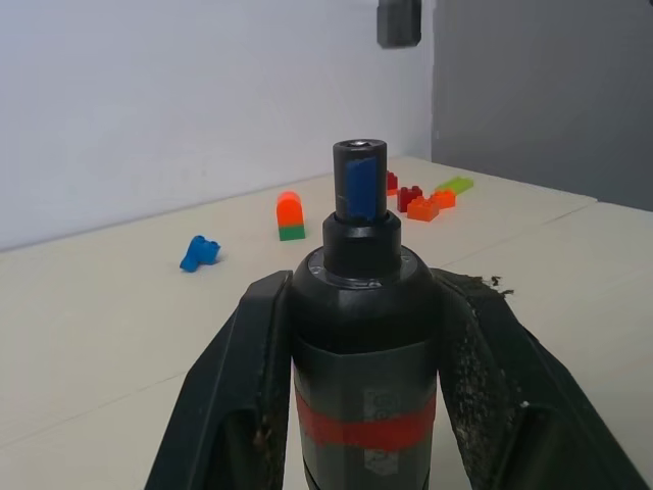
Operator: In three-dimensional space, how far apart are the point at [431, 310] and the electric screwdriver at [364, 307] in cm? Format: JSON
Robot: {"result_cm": 1.4}
